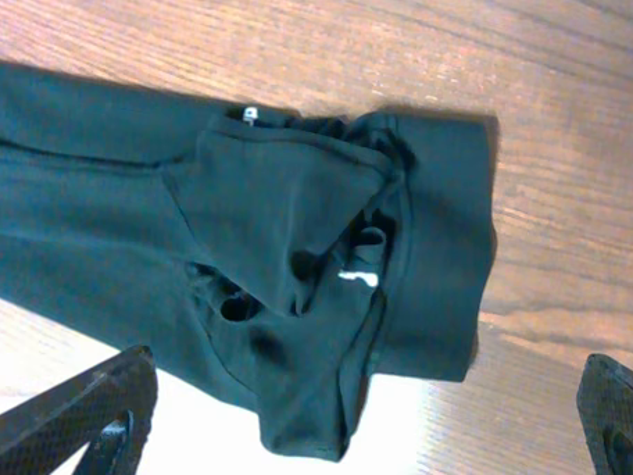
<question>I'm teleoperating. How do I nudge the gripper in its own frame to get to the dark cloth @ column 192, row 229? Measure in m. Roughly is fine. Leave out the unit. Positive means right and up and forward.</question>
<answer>[-0.13, -0.07, 0.22]</answer>
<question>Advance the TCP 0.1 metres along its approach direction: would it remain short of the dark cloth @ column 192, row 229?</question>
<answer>yes</answer>
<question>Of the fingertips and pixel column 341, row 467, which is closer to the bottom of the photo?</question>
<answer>pixel column 341, row 467</answer>
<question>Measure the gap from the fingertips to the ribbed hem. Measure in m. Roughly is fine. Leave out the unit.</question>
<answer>0.23</answer>
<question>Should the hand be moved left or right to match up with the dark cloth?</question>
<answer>left</answer>
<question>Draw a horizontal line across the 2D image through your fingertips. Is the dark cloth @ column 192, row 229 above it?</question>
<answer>yes</answer>
